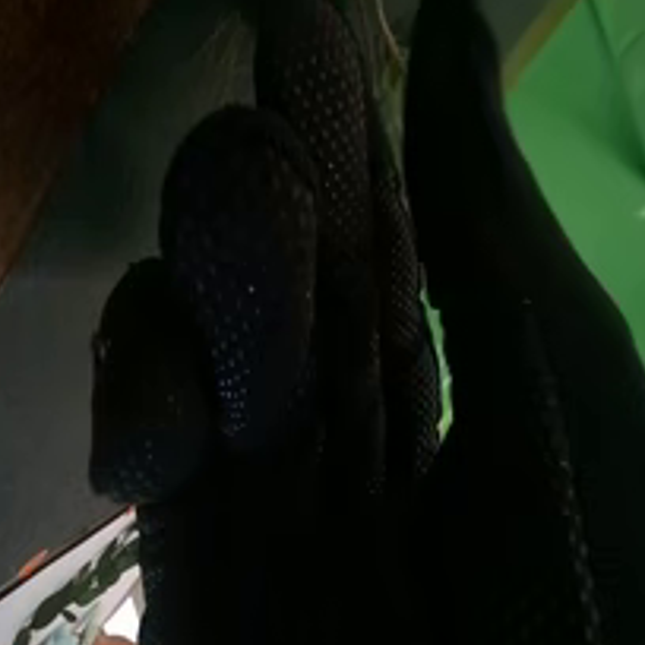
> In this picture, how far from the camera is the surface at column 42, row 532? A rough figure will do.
Close to 189 millimetres.
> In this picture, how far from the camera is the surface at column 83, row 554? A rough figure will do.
Close to 250 millimetres.
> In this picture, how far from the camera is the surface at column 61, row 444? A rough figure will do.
Close to 155 millimetres.
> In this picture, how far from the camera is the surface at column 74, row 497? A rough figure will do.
Close to 192 millimetres.
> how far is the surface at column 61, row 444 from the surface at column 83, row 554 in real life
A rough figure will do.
Straight line: 126 millimetres.
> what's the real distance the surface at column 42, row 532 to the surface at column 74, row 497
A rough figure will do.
Around 18 millimetres.
